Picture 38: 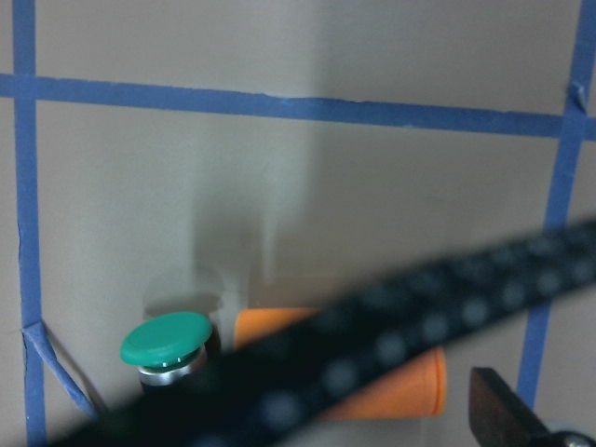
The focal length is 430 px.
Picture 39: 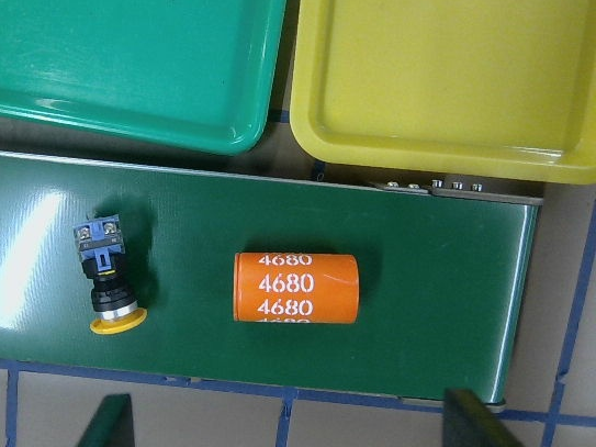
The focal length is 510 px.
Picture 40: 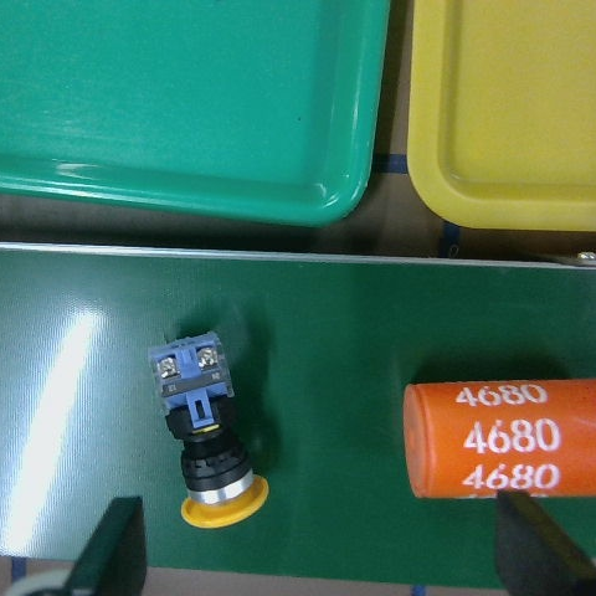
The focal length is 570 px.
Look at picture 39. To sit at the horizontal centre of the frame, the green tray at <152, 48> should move right.
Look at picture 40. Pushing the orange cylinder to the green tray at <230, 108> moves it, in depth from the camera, farther
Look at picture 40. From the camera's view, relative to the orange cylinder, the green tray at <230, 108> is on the left.
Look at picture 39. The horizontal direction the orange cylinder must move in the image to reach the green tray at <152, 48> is left.
